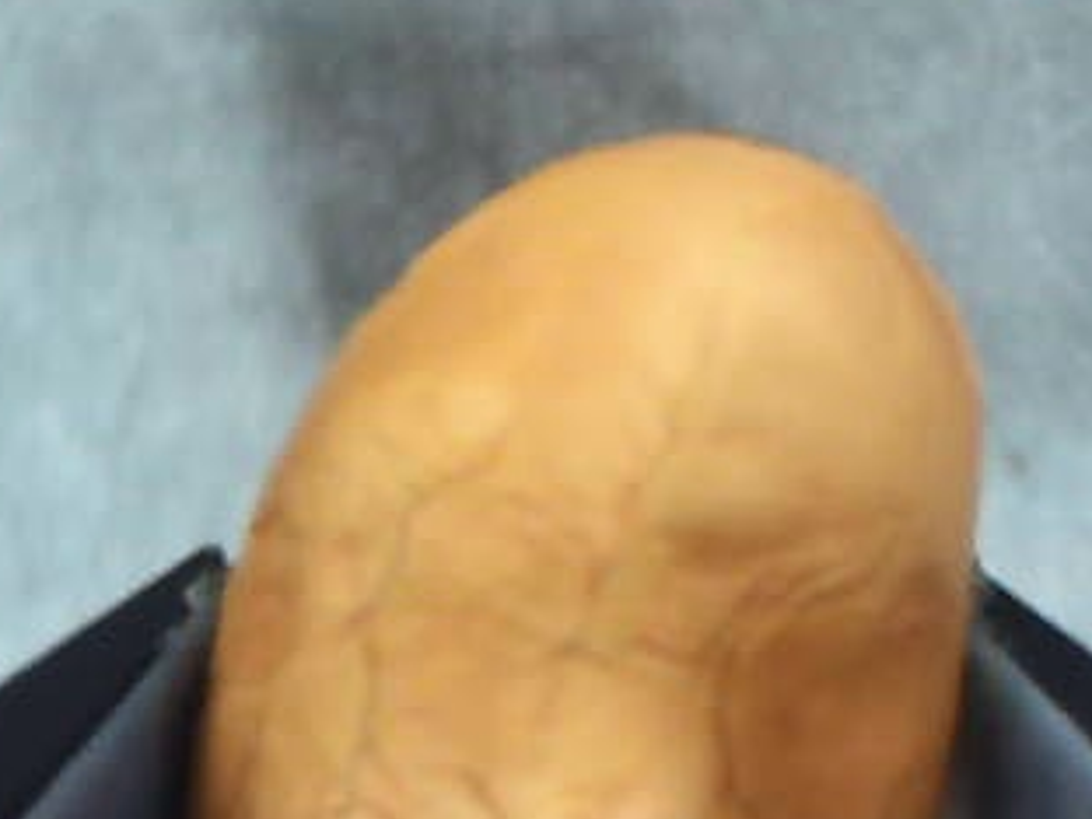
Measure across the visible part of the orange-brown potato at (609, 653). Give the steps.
Physical size ≈ 4.9 cm
Edges: (227, 596), (953, 706)
Size in the image = √((953 - 227)² + (706 - 596)²) = 734 px
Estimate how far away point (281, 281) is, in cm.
15.5
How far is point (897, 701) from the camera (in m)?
0.10
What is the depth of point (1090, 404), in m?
0.15
